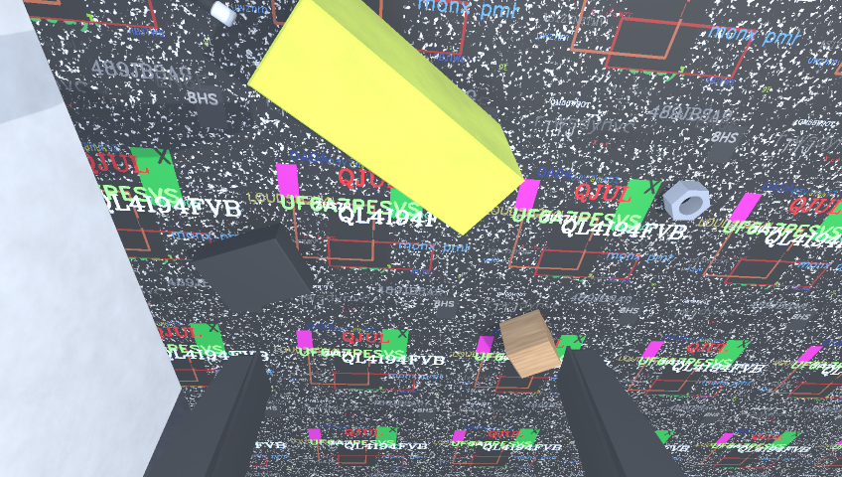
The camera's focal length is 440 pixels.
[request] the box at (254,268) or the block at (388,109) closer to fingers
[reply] the block
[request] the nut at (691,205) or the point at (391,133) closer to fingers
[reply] the point at (391,133)
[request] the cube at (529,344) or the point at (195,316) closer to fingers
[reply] the cube at (529,344)
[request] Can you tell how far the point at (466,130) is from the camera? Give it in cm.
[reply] roughly 26.8 cm
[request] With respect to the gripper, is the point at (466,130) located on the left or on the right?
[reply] right
